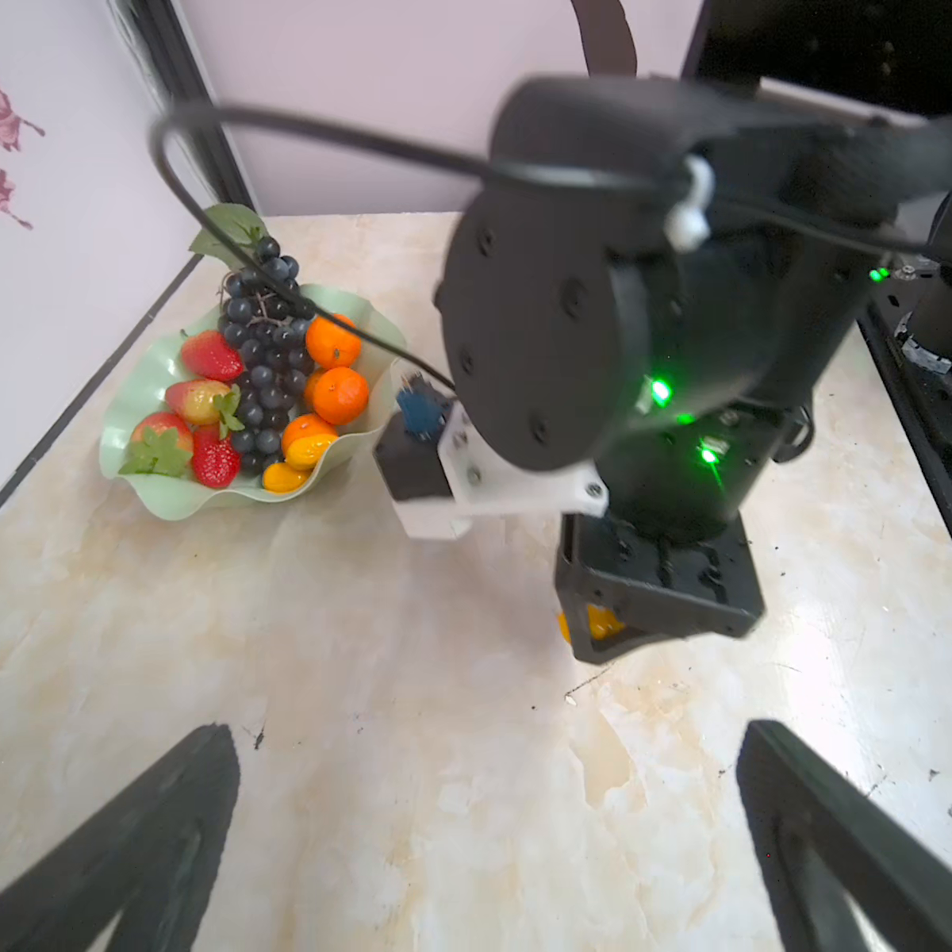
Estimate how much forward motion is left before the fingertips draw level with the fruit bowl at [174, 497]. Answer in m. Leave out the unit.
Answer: 0.249
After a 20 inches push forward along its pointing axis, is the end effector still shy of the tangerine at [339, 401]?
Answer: no
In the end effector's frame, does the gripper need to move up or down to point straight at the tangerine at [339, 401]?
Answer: down
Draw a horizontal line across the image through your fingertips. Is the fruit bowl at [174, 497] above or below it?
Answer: above
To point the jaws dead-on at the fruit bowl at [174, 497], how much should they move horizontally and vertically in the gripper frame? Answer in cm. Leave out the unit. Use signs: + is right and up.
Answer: [-20.4, -9.9]
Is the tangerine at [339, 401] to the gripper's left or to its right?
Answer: left
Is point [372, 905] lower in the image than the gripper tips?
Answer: yes
